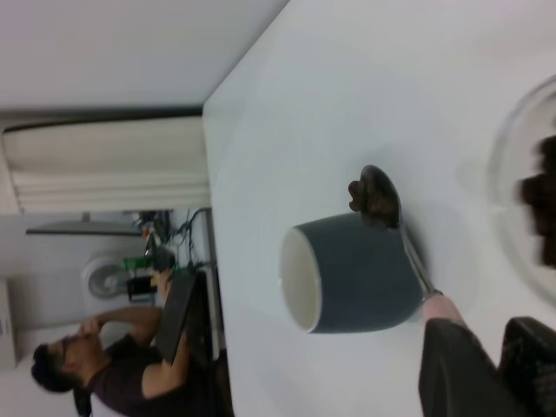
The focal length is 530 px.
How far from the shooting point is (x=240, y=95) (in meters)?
0.76

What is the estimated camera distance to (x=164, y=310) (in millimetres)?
1680

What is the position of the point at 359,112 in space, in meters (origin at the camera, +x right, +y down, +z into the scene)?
(0.074, -0.087, 0.455)

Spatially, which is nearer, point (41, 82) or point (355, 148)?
point (355, 148)

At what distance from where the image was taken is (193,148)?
99.3 centimetres

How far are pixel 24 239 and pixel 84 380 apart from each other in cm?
117.7

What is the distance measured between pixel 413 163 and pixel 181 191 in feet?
2.20

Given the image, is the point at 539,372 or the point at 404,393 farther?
the point at 404,393

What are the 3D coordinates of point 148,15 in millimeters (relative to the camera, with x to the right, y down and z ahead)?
(-140, -224, 602)

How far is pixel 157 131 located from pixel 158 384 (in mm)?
1149

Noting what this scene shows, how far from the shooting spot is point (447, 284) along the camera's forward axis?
0.37 meters

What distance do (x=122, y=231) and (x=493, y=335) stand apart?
163.5cm

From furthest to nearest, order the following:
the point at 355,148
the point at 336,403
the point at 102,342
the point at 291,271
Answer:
the point at 102,342
the point at 336,403
the point at 355,148
the point at 291,271

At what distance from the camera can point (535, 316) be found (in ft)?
0.98

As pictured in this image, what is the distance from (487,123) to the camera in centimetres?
31.8

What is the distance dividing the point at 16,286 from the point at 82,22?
2736 mm

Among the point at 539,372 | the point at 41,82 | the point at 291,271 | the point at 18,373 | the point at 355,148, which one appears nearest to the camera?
the point at 539,372

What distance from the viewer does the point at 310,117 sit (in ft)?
1.79

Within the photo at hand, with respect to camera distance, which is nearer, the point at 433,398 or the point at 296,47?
the point at 433,398

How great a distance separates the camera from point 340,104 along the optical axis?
483 millimetres

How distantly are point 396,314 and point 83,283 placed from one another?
9.368 ft

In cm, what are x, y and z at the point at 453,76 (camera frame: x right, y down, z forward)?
(11.5, -8.8, 34.2)

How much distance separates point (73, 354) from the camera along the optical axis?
7.085ft
